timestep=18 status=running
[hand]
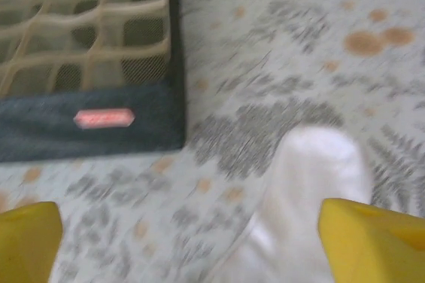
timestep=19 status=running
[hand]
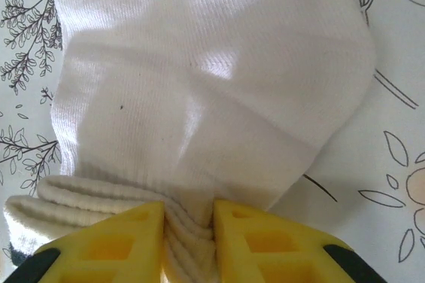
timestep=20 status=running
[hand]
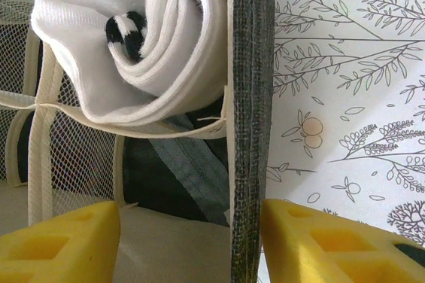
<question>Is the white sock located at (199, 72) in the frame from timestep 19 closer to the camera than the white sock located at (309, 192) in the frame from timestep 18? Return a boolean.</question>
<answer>True</answer>
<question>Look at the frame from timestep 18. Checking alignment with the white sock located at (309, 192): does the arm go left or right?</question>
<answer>right</answer>
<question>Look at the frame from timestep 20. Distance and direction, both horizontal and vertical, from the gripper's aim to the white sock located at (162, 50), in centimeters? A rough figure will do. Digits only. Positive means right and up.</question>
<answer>-1, 5</answer>
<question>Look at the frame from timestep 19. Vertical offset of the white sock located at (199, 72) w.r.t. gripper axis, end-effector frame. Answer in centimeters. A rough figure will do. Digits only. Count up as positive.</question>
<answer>4</answer>
